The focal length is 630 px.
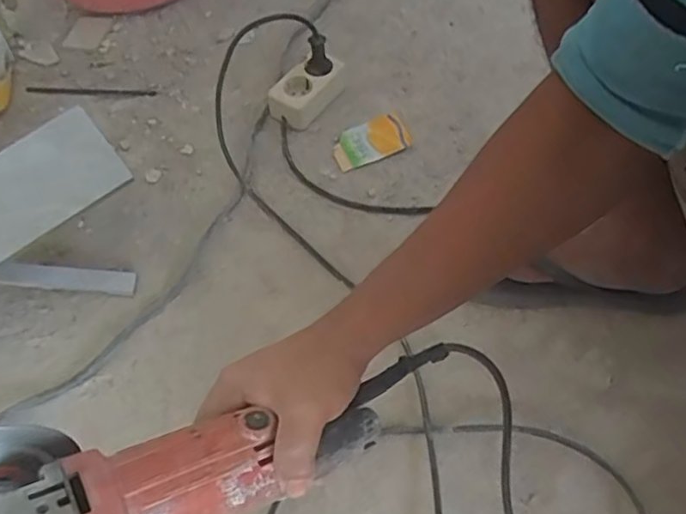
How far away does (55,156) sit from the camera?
658mm

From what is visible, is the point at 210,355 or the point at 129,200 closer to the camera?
the point at 210,355

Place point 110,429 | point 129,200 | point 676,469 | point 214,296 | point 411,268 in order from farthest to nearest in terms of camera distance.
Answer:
point 129,200 > point 214,296 > point 110,429 > point 676,469 > point 411,268

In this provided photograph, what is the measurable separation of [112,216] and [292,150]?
0.234m

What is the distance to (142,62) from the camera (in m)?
0.907

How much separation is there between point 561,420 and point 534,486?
6.8 cm

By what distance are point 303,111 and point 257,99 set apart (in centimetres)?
8.9

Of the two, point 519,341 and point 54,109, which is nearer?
point 519,341

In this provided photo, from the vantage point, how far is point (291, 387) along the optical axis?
1.249ft

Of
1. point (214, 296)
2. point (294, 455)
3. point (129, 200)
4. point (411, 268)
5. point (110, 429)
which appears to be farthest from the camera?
point (129, 200)

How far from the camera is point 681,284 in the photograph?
643mm

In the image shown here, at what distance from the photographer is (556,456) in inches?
22.81

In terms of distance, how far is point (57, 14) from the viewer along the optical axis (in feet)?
3.188

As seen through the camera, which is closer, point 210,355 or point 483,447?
point 483,447

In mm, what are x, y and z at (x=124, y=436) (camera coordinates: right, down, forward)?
(-220, 181, 631)

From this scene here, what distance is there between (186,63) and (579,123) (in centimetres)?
65.0

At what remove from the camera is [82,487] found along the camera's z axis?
335 millimetres

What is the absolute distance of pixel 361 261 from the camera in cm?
71.0

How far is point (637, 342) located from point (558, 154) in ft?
1.119

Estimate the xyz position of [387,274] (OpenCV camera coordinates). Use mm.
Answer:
(29, 11, 411)

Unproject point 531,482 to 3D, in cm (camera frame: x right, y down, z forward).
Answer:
(17.1, 20.4, 57.1)

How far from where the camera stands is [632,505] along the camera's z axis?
0.554 m

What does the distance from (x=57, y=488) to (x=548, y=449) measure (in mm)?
425
